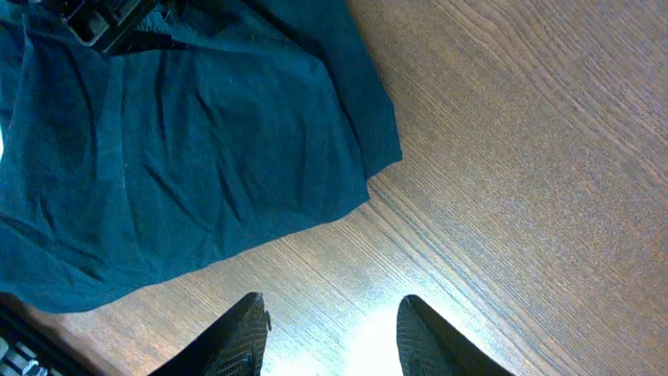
<question>delta depth pixel x=99, y=328 vs pixel x=133, y=104? Use a full sentence.</question>
<answer>Taking pixel x=133, y=104 as the reference, pixel x=99, y=328 is farther away by 6.7 centimeters.</answer>
<question>How far is pixel x=388, y=337 away from pixel x=366, y=295? Use a full sentence.</question>
<answer>The straight-line distance between pixel x=388, y=337 and pixel x=366, y=295 is 4.7 centimeters.</answer>
<question>Where along the depth axis is pixel x=517, y=275, counting from the camera? Use a full sentence.</question>
<answer>Seen from the camera, pixel x=517, y=275 lies at a depth of 29.5 centimeters.</answer>
<question>From this vantage point, how far off is pixel x=118, y=154? Use a full sentence.</question>
<answer>Seen from the camera, pixel x=118, y=154 lies at a depth of 28.9 centimeters.</answer>
<question>How far off is pixel x=381, y=122 from whoever took this picture? Use a full sentence.</question>
<answer>The distance from the camera to pixel x=381, y=122 is 27.7 centimeters.</answer>
<question>Give the depth of pixel x=366, y=295 relative to the camera. Use a full sentence.</question>
<answer>Judging by eye, pixel x=366, y=295 is 31.1 centimeters from the camera.</answer>
